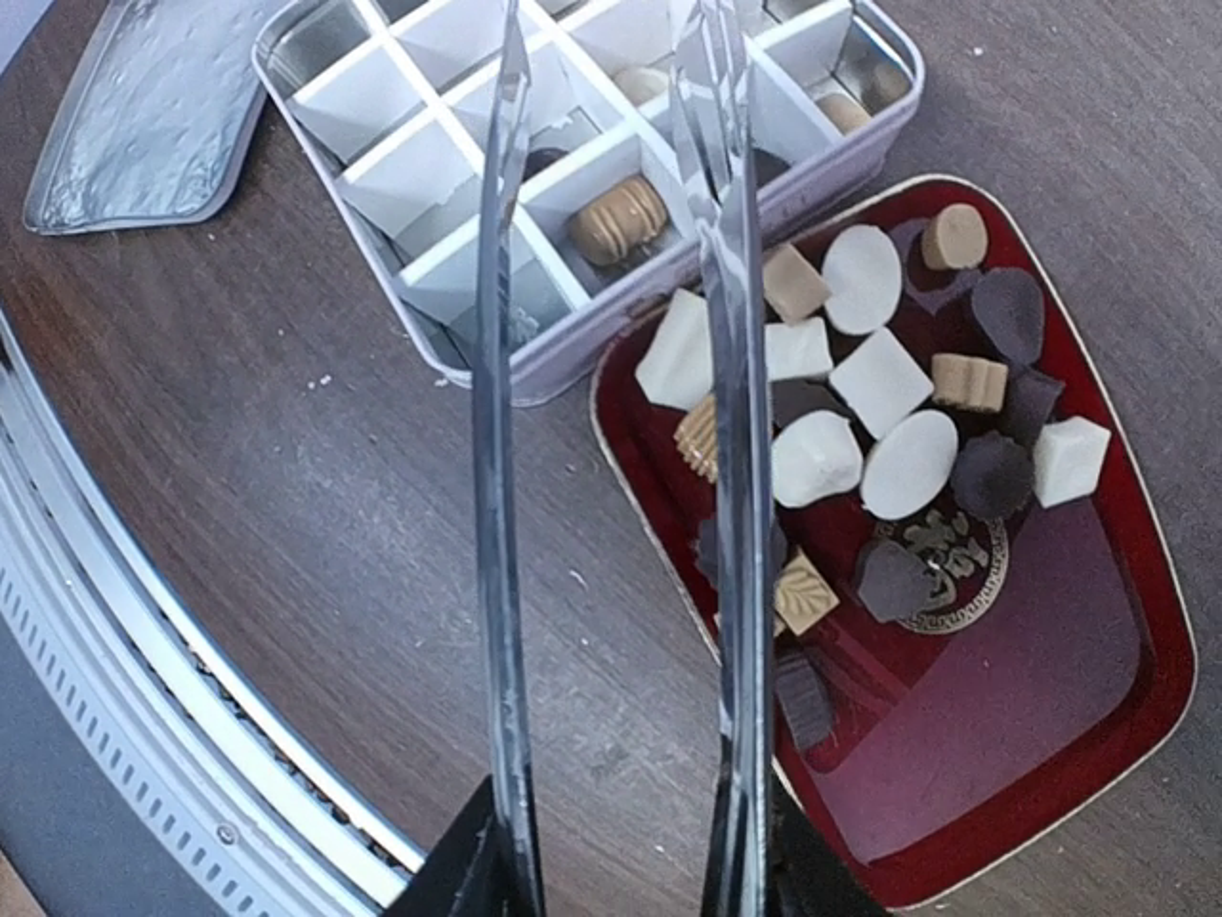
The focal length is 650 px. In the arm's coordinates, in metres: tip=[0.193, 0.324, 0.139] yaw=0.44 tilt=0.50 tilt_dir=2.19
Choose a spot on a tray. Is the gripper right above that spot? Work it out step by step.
Tray: at (982, 730)
Going straight down, the gripper lands at: (667, 640)
Error right in the image ≈ 0.121 m
Error up in the image ≈ -0.043 m
Image right, in the arm's axes = (cos(yaw), sin(yaw)) = (cos(0.44), sin(0.44)) = (0.905, 0.426)
Image up, in the arm's axes = (-sin(yaw), cos(yaw)) = (-0.426, 0.905)
Move = error right × image right + error up × image up = 0.121 × (0.905, 0.426) + (-0.043) × (-0.426, 0.905) = (0.128, 0.013) m
Goal = tip + move = (0.193, 0.324) + (0.128, 0.013) = (0.321, 0.337) m
Length of the move = √(0.128² + 0.013²) = 0.129 m
Lined up (within 0.02 m)? 0.129 ≥ 0.02, so no
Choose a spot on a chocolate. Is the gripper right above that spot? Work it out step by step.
Chocolate: at (995, 472)
Going straight down, the gripper lands at: (667, 640)
Error right in the image ≈ 0.111 m
Error up in the image ≈ 0.054 m
Image right, in the arm's axes = (cos(yaw), sin(yaw)) = (cos(0.44), sin(0.44)) = (0.905, 0.426)
Image up, in the arm's axes = (-sin(yaw), cos(yaw)) = (-0.426, 0.905)
Move = error right × image right + error up × image up = 0.111 × (0.905, 0.426) + 0.054 × (-0.426, 0.905) = (0.077, 0.096) m
Goal = tip + move = (0.193, 0.324) + (0.077, 0.096) = (0.270, 0.420) m
Length of the move = √(0.077² + 0.096²) = 0.123 m
Lined up (within 0.02 m)? 0.123 ≥ 0.02, so no
